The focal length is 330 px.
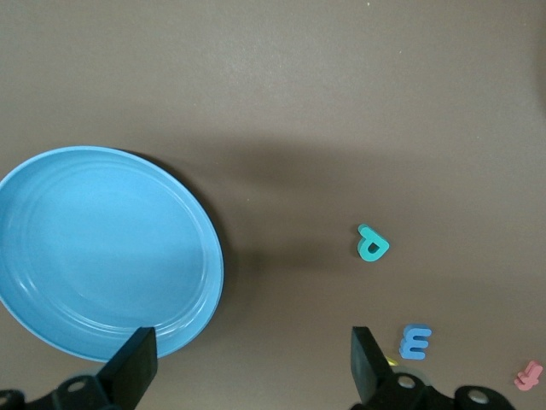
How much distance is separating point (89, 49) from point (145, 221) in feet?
0.46

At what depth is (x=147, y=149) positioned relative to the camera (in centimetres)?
27.0

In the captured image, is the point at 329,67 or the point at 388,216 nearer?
the point at 329,67

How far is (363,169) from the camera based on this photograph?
0.909ft

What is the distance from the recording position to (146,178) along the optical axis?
26.9cm

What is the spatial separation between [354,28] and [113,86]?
0.19m

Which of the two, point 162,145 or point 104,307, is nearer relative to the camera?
point 162,145

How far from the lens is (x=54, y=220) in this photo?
0.921 feet

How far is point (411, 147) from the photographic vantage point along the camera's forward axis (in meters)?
0.27

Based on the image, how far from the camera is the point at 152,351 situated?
5.75 inches

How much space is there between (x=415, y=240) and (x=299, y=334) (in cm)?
14.3

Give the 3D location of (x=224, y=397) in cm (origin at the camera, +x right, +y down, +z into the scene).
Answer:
(-5.4, 19.9, 34.6)

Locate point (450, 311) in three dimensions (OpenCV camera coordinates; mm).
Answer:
(169, 99, 318)

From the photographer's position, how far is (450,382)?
343 millimetres

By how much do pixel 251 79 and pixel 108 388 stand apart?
0.22 metres

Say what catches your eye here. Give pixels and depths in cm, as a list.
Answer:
- blue plate [102, 248]: 28.9 cm

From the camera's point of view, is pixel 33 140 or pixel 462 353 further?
pixel 462 353

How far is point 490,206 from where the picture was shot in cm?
28.7
